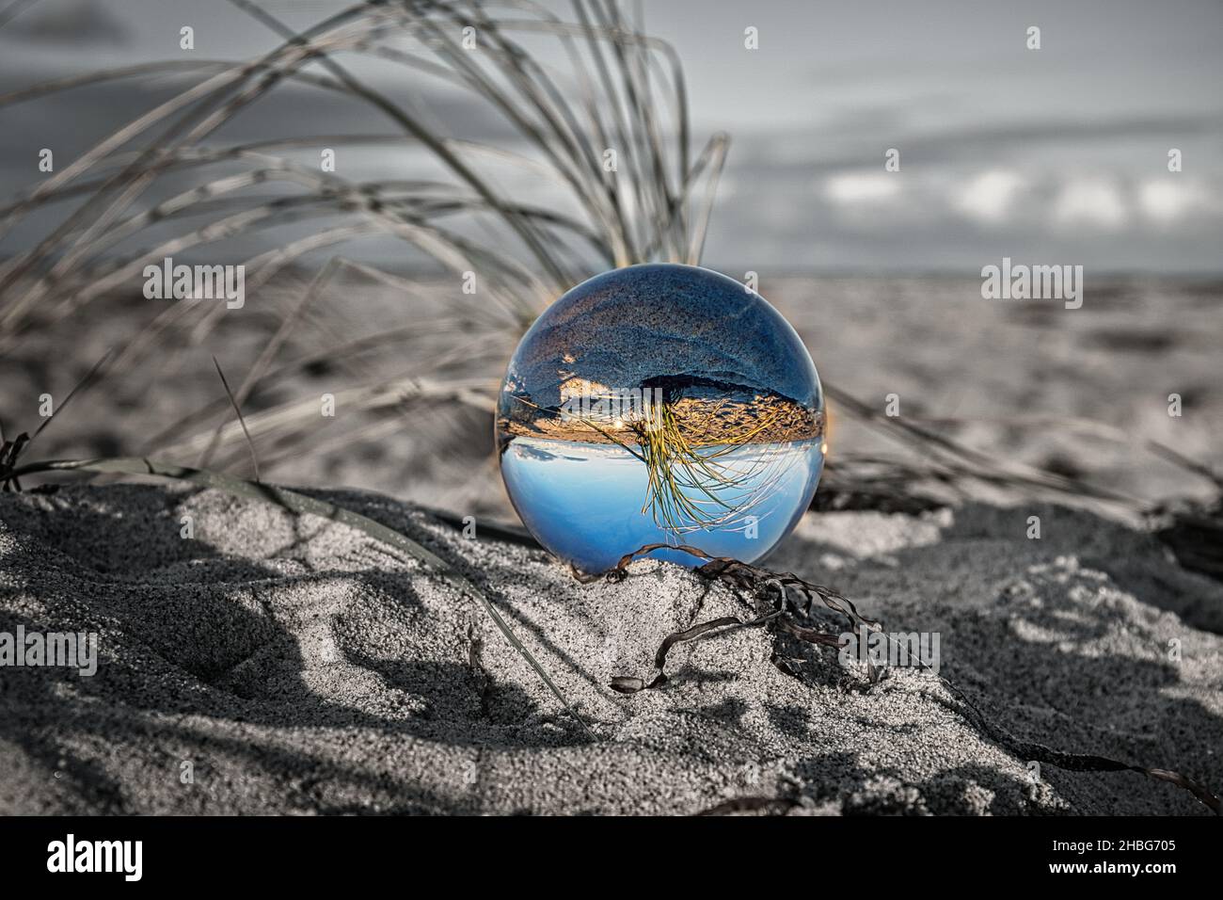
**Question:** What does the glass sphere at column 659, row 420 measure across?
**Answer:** My estimate is 8 cm.

